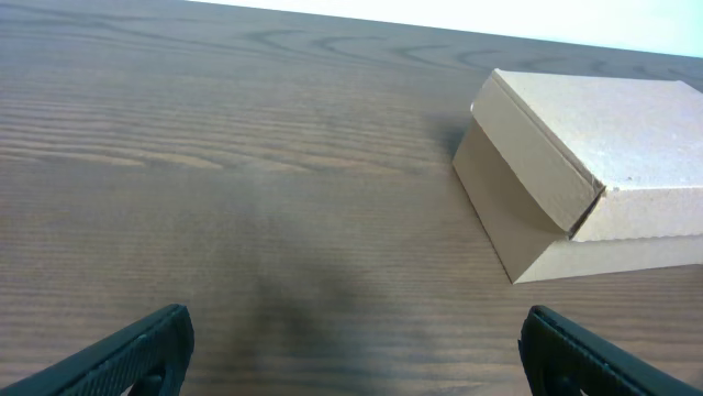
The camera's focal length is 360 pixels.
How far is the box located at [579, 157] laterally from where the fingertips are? Looks like 12.9 cm right.
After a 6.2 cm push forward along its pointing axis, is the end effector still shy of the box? Yes
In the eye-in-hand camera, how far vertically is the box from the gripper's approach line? It's 0.4 cm up.
